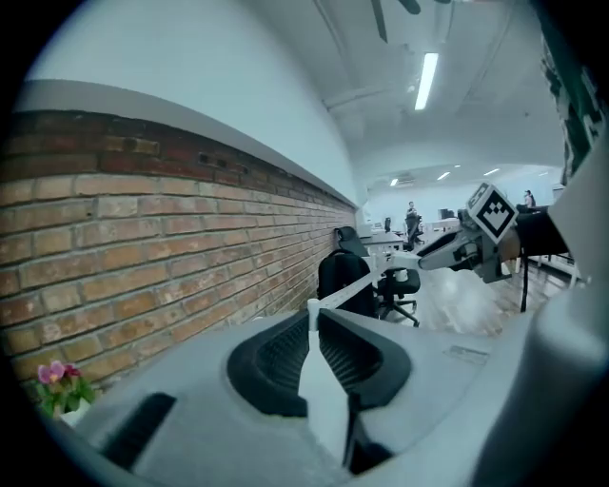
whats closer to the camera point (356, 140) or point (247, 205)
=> The nearer one is point (247, 205).
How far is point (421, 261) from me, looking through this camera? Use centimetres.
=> Its depth is about 22.8 cm.
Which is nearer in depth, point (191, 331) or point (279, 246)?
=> Point (191, 331) is closer.
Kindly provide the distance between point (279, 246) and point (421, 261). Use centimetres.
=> Looks like 61.4 cm.
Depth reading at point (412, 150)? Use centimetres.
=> It's 234.0 cm away.
